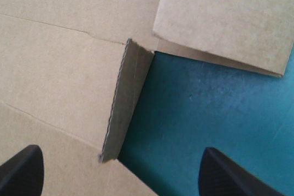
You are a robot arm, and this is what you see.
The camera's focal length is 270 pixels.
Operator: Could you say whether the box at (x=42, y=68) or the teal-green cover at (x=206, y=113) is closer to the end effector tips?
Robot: The teal-green cover sits closer.
